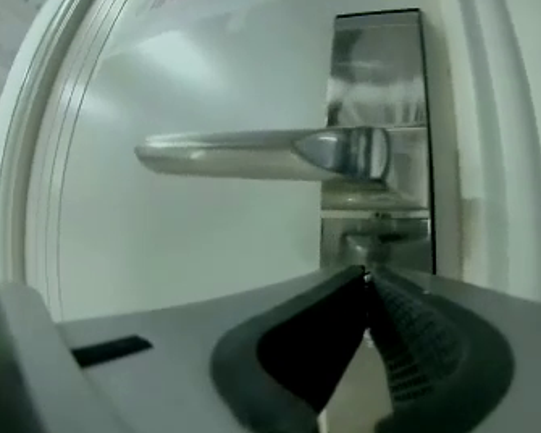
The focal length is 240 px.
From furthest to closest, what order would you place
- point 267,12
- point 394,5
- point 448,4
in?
point 267,12, point 394,5, point 448,4

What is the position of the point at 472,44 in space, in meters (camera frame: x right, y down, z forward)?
(0.105, -0.092, 0.079)

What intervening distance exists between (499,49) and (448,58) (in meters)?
0.043

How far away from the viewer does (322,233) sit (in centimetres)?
14.7

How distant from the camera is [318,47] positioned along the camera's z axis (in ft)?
0.527

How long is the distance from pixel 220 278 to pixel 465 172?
18.4 centimetres

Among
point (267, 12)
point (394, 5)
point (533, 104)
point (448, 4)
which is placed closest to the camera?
point (533, 104)

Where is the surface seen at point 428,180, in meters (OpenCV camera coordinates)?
(0.085, -0.017, 0.114)

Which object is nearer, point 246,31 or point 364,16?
point 364,16

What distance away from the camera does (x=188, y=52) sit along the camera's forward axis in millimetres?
238

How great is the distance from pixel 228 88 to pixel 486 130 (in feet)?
0.663

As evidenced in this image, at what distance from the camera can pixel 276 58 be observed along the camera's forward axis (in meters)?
0.180

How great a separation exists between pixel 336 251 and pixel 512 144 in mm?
112

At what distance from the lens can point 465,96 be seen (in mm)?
89

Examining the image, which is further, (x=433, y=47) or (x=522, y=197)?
(x=433, y=47)

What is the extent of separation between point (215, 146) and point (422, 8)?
7.15 inches

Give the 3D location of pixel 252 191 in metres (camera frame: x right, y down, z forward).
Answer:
(-0.013, -0.018, 0.186)

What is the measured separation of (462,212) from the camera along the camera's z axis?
4.25 inches

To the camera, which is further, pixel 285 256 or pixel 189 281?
pixel 189 281

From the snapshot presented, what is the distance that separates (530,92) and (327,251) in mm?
144

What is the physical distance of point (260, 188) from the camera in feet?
0.598

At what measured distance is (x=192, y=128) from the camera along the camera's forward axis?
0.221 meters

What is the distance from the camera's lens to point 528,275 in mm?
71
